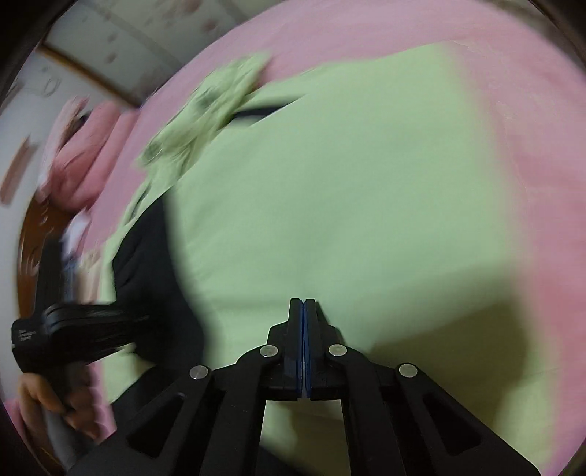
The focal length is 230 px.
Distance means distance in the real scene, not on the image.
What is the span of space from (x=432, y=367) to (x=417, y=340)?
0.018 metres

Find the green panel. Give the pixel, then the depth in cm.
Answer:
(348,182), 13.4 cm

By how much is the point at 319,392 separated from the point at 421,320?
6.2 cm

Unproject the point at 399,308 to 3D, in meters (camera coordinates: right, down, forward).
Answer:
(0.053, 0.031, 0.101)

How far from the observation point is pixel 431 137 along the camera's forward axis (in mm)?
116

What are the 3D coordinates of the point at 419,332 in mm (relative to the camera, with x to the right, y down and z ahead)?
(62, 42, 93)

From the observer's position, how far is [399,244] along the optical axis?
109 millimetres

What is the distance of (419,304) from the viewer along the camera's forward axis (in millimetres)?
97

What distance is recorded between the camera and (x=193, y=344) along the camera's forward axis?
0.491 ft

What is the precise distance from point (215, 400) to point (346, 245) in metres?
0.100

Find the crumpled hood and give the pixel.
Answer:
[205, 106]

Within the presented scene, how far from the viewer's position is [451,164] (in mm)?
106

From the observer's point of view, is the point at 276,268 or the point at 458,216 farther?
the point at 276,268

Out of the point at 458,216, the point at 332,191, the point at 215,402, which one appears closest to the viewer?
the point at 215,402

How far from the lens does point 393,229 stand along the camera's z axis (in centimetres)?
11.3

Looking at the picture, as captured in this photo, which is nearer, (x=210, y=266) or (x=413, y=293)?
(x=413, y=293)

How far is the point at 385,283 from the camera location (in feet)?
0.353

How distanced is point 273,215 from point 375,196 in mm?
69

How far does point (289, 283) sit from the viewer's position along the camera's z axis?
0.134 metres
